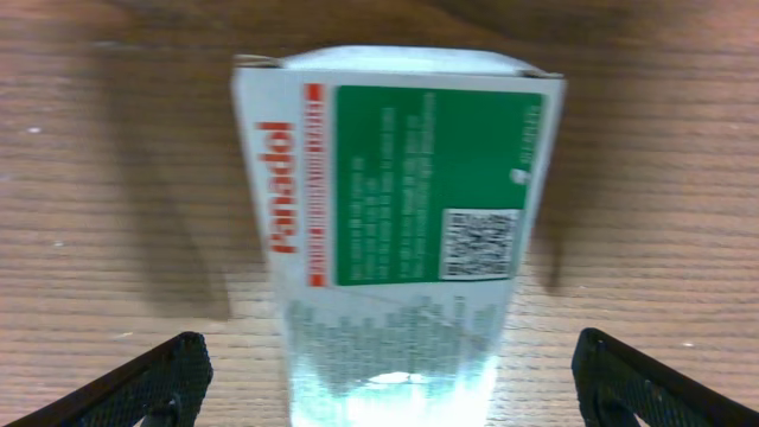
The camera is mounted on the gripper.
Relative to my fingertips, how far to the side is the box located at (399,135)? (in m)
right: 0.004 meters
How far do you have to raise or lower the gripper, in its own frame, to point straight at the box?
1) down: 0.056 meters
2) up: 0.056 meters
2)
